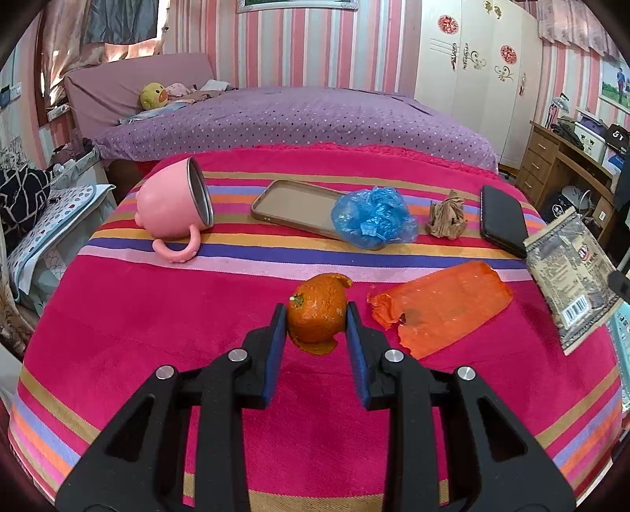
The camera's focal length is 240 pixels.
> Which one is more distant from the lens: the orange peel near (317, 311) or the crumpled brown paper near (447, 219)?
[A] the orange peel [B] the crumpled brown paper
[B] the crumpled brown paper
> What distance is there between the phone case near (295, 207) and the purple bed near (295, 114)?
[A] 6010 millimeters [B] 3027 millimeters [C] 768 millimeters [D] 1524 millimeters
[C] 768 millimeters
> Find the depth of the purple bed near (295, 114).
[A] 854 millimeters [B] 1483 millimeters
[A] 854 millimeters
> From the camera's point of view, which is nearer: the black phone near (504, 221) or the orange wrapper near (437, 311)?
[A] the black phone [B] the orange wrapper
[B] the orange wrapper
